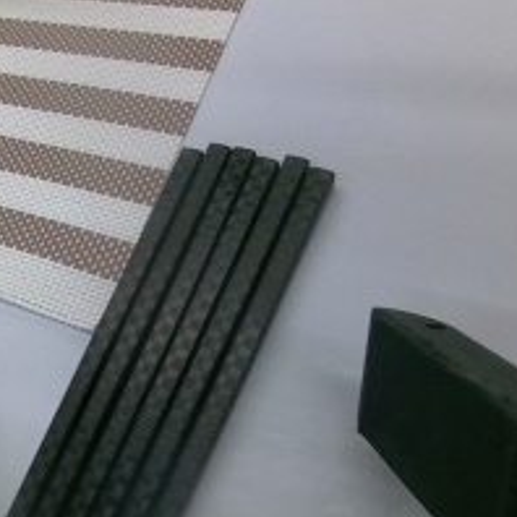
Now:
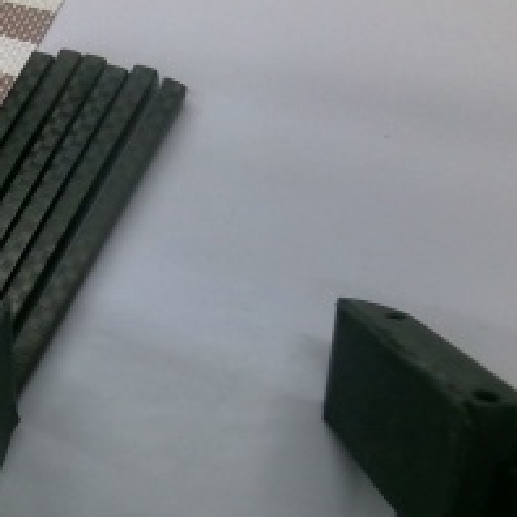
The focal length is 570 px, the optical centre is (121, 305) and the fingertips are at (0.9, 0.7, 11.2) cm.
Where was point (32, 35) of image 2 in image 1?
[178, 127]
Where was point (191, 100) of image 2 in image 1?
[341, 184]
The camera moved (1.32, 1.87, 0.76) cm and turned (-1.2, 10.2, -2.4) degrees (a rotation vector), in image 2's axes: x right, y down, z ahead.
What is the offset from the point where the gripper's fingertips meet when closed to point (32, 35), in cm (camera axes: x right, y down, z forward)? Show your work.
In image 1: (178, 127)
Lens distortion: small
With the camera's turn undone = (178, 127) rotated by (1.2, -10.2, 2.4) degrees = (84, 115)
Shift in y = 115 − 35 = 80 px
Pixels from centre = 115 − 305 = -190 px
Depth = (focal length × move down − pixels from centre × move ahead) / shift = (570 × 1.87 − (-190) × 0.76) / 80 = (1065.9 − (-144.4)) / 80 = 1210.3 / 80 = 15.1 cm
Right of the camera = (x − centre x) × depth / focal length = (32 − 121) × 15.1 / 570 = -2.4 cm
Down from the camera = (y − centre y) × depth / focal length = (35 − 305) × 15.1 / 570 = -7.2 cm
From the fingertips = (right, down, depth) − fingertips = (-2.4, -7.2, 15.1) − (0.9, 0.7, 11.2) = (-3.3, -7.9, 3.9) cm
Would the fingertips close on that exact spot? no
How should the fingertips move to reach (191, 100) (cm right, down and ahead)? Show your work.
In image 1: (341, 184)
Lens distortion: small
With the camera's turn undone = (341, 184) rotated by (1.2, -10.2, 2.4) degrees = (236, 185)
Shift in y = 185 − 100 = 85 px
Pixels from centre = 185 − 305 = -120 px
Depth = (focal length × move down − pixels from centre × move ahead) / shift = (570 × 1.87 − (-120) × 0.76) / 85 = (1065.9 − (-91.2)) / 85 = 1157.1 / 85 = 13.6 cm
Right of the camera = (x − centre x) × depth / focal length = (191 − 121) × 13.6 / 570 = 1.7 cm
Down from the camera = (y − centre y) × depth / focal length = (100 − 305) × 13.6 / 570 = -4.9 cm
From the fingertips = (right, down, depth) − fingertips = (1.7, -4.9, 13.6) − (0.9, 0.7, 11.2) = (0.8, -5.6, 2.4) cm
Would the fingertips close on that exact spot? no
